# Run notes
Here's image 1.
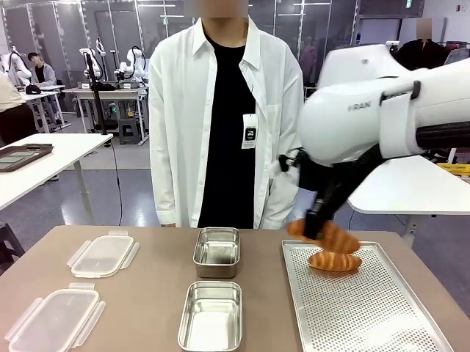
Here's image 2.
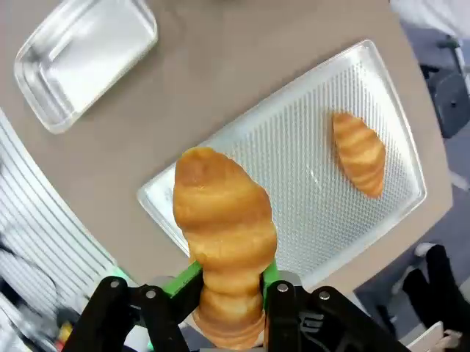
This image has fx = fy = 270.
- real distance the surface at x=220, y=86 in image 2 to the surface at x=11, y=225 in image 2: 627 millimeters
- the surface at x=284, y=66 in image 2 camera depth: 327 millimeters
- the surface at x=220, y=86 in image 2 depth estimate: 329 millimeters
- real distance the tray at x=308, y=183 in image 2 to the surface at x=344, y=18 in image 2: 252 millimeters
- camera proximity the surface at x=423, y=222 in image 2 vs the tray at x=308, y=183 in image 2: the tray at x=308, y=183 in image 2
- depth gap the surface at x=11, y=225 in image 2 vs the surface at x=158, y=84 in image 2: 182 millimeters
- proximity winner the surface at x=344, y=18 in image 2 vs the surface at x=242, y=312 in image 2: the surface at x=242, y=312 in image 2
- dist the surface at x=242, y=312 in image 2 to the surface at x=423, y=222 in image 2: 506 millimeters
